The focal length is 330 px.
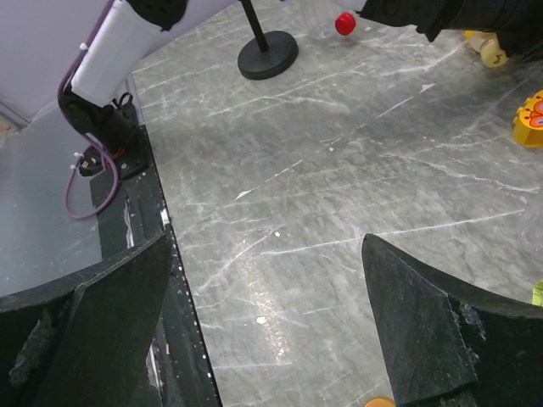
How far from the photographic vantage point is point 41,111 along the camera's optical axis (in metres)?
0.796

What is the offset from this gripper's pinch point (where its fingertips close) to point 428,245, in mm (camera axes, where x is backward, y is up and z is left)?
(-212, -29, -170)

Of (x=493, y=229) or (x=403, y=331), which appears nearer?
(x=403, y=331)

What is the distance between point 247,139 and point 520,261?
15.23 inches

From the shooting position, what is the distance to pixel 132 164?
0.574 m

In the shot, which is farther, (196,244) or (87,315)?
(196,244)

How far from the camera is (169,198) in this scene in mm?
522

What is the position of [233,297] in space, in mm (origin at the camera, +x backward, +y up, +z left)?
(-405, -116, 53)

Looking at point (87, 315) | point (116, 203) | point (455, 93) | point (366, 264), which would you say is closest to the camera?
point (87, 315)

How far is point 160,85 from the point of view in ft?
2.257

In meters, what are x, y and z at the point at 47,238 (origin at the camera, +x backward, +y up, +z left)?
(-0.561, -0.063, 0.390)

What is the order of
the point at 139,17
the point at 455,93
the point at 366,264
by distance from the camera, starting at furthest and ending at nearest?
the point at 455,93 > the point at 139,17 > the point at 366,264

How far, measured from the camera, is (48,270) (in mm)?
524

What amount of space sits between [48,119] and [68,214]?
328mm

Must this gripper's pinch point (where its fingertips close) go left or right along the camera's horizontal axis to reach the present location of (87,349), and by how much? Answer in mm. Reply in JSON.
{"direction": "left", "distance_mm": 44}

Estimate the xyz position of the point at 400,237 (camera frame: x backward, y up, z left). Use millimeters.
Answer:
(-375, -41, -138)

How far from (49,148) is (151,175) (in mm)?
315

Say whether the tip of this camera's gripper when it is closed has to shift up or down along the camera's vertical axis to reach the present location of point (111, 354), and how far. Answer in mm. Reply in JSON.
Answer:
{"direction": "down", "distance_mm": 26}

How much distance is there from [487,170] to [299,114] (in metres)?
0.270

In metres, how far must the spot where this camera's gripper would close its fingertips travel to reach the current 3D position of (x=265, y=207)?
0.305

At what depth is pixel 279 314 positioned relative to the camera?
377 millimetres

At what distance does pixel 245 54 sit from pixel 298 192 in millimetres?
321

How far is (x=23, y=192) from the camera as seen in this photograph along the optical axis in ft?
2.140

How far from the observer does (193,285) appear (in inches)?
16.94

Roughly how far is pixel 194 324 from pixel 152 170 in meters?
0.283

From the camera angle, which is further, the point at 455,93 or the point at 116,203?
the point at 116,203

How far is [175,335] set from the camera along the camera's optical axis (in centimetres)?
40.3
